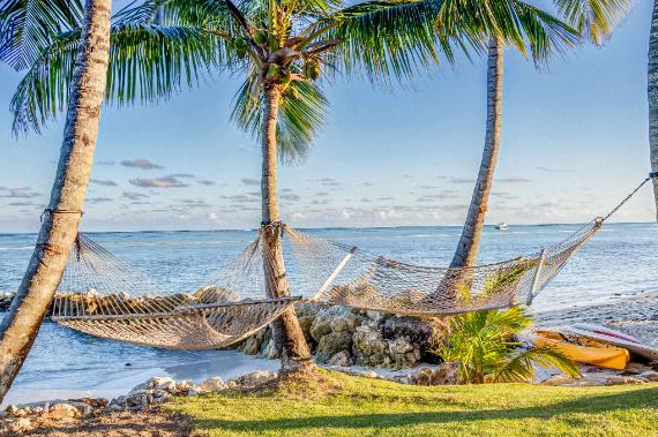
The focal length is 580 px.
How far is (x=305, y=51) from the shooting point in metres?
4.28

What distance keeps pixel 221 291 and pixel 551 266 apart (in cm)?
701

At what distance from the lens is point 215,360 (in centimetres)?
708

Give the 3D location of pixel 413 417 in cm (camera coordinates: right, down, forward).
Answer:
(48, 115, 336)

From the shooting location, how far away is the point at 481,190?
633 centimetres

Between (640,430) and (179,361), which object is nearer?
(640,430)

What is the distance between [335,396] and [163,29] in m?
2.93

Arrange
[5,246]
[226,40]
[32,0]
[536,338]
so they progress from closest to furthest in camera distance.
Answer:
[32,0] → [226,40] → [536,338] → [5,246]

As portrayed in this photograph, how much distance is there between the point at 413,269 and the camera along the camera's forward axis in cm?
434

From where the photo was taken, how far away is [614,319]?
9.07 metres

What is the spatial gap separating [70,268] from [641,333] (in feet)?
24.1

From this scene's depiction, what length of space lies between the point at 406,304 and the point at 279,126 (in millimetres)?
2882

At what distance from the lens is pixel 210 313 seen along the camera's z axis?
11.1 feet

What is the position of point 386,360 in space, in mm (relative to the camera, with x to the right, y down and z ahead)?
(591, 1483, 6092)

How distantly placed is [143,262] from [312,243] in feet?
74.3

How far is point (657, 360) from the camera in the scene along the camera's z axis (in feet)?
19.1

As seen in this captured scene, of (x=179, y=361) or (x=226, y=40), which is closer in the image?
(x=226, y=40)

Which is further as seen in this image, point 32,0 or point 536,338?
point 536,338

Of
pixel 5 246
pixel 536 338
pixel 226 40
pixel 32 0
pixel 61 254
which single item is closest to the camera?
pixel 61 254

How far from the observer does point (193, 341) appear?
10.9 feet

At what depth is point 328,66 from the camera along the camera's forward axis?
16.4 ft

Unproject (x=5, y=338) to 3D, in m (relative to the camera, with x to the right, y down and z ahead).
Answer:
(-1.53, 0.57, 2.67)

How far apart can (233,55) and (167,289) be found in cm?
1172
